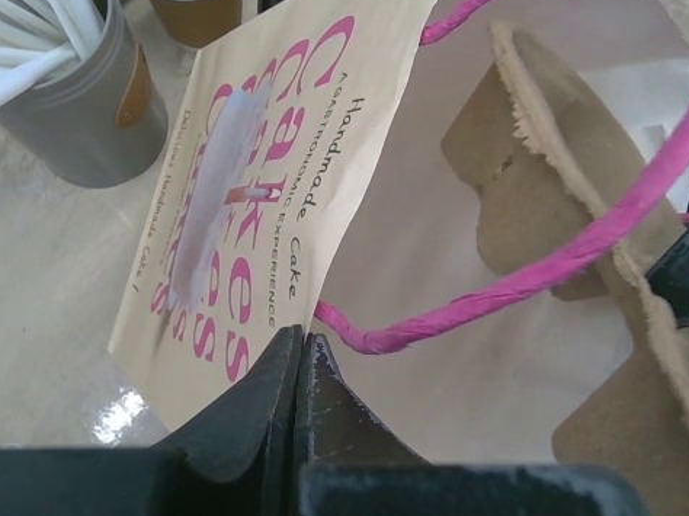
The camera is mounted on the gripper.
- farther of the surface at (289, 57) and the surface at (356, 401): The surface at (289, 57).
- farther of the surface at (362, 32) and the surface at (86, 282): The surface at (86, 282).
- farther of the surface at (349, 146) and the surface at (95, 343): The surface at (95, 343).
